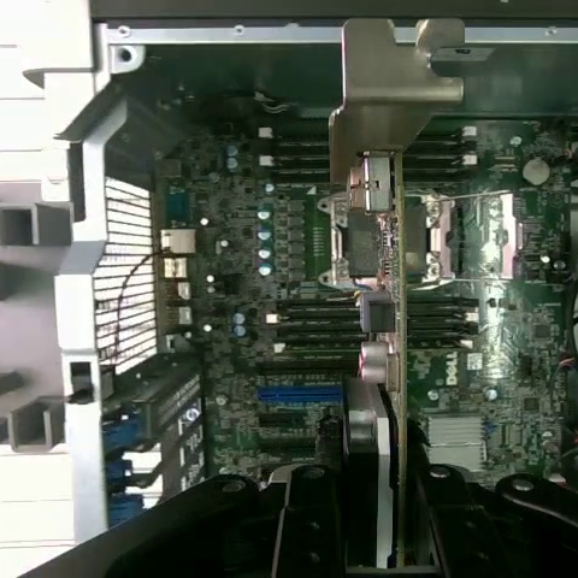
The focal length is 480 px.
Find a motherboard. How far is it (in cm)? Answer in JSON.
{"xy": [270, 277], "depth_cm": 36.0}
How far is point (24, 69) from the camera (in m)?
0.205
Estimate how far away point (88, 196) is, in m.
0.222
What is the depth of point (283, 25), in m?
0.205
